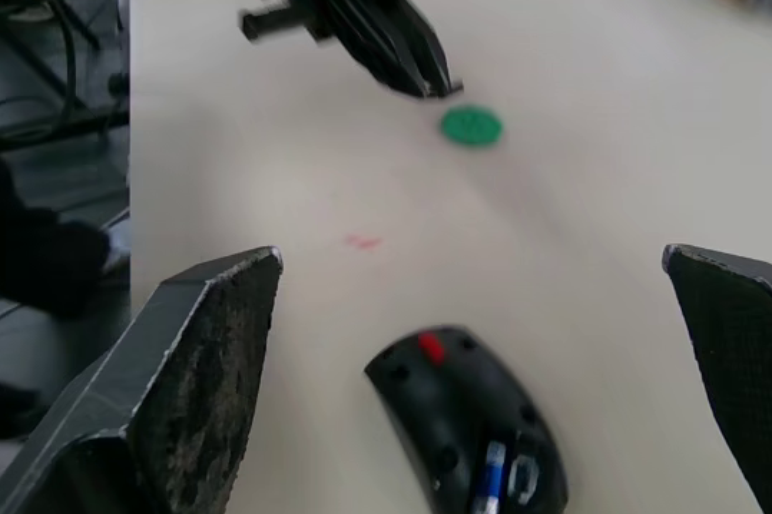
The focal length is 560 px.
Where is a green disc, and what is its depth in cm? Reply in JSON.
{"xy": [464, 125], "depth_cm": 41.6}
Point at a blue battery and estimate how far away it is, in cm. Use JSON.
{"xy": [486, 504], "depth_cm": 21.3}
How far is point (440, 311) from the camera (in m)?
0.30
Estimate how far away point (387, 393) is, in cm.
24.9
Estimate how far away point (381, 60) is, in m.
0.27
